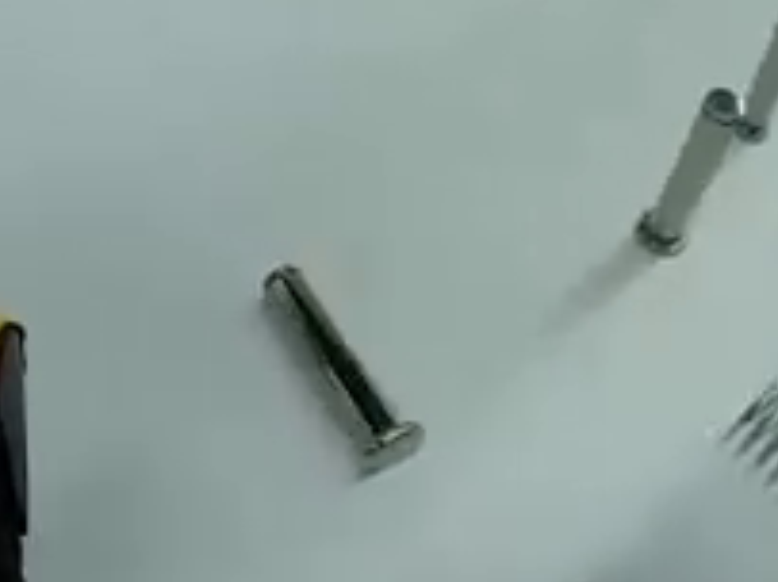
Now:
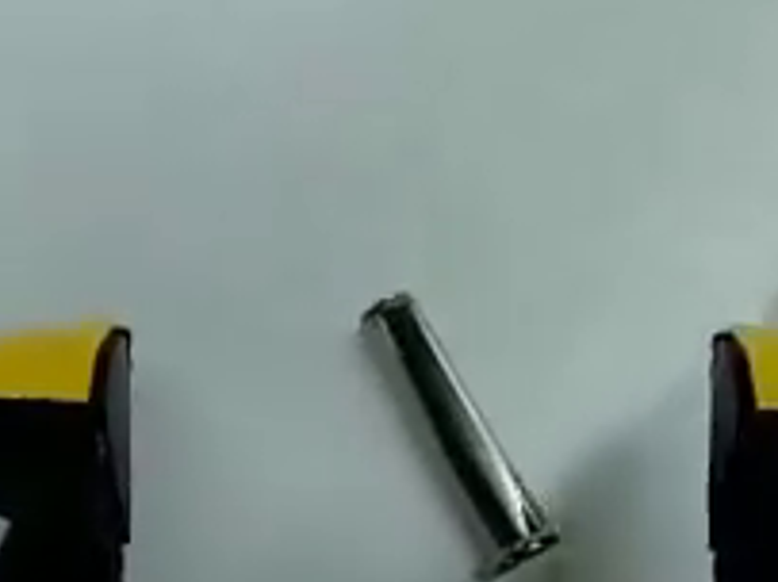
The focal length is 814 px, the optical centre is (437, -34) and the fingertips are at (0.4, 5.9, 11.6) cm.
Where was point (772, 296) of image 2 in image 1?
[589, 269]
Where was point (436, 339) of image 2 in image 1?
[318, 297]
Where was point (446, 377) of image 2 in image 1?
[326, 322]
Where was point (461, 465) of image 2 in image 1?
[347, 379]
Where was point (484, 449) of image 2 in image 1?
[361, 369]
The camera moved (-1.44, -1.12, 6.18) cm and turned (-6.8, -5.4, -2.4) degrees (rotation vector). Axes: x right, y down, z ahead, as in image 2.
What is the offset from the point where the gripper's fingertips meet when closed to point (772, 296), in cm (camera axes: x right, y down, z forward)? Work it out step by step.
In image 1: (589, 269)
Lens distortion: too large to triangulate
Estimated depth: about 16.3 cm
Right of the camera: about 7.6 cm
Down from the camera: about 7.5 cm
Offset = (right, down, depth) - fingertips = (7.6, 7.5, 16.3) - (0.4, 5.9, 11.6) = (7.2, 1.6, 4.7) cm
Between the fingers? no
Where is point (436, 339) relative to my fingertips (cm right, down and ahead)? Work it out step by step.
In image 1: (318, 297)
Lens distortion: significant, but it mostly cancels in the depth
Without the rotation = (318, 297) rotated by (6.8, 5.4, 2.4) degrees = (388, 183)
Parallax in y = 183 - 339 = -156 px
Pixels from centre = 183 - (-34) = 217 px
Depth = (focal length * move down - pixels from centre * move ahead) / parallax = (814 * (-1.12) - 217 * 6.18) / (-156) = (-911.68 - 1341.06) / (-156) = -2252.74 / (-156) = 14.4 cm
Right of the camera: about 0.0 cm
Down from the camera: about 7.1 cm
Offset = (right, down, depth) - fingertips = (0.0, 7.1, 14.4) - (0.4, 5.9, 11.6) = (-0.4, 1.2, 2.8) cm
Between the fingers? no
